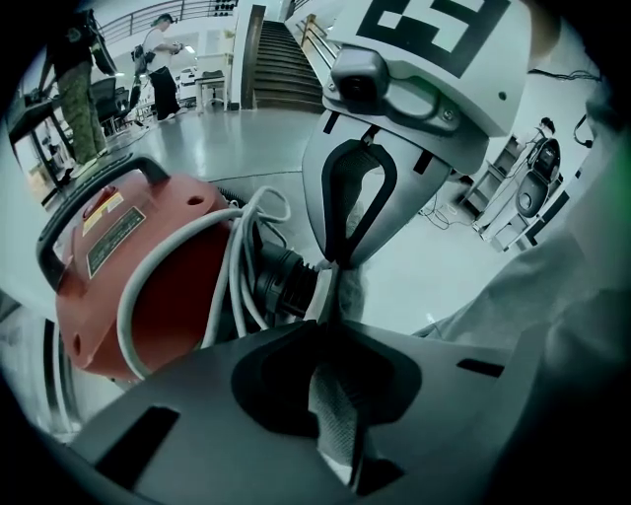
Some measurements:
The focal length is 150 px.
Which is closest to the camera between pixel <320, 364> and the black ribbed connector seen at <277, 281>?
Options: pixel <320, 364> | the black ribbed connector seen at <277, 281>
pixel <320, 364>

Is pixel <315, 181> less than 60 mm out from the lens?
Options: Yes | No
No

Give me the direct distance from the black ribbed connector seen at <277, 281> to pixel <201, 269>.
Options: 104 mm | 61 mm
61 mm

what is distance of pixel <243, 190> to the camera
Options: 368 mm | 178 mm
368 mm

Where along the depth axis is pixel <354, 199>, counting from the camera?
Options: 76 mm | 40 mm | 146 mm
146 mm

